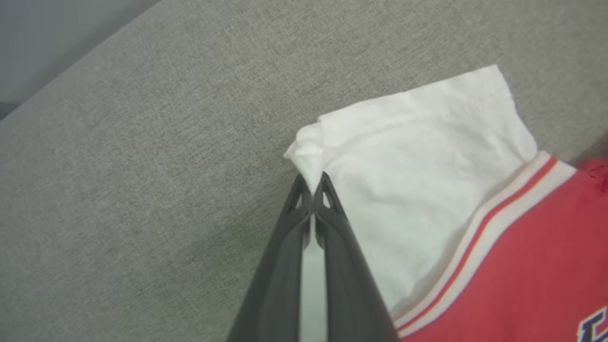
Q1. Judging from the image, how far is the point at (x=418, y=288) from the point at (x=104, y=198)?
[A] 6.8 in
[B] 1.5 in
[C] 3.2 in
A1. A

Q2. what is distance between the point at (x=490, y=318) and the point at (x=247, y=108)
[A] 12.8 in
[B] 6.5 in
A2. B

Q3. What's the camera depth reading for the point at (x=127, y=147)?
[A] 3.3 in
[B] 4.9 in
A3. B

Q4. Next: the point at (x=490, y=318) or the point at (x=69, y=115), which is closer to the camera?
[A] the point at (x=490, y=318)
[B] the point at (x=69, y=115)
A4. A

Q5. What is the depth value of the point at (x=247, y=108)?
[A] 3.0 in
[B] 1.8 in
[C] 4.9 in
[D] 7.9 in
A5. C

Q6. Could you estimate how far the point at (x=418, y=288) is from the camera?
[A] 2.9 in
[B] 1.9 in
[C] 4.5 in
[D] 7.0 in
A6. C

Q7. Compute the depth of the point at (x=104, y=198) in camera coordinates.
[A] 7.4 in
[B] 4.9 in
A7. B

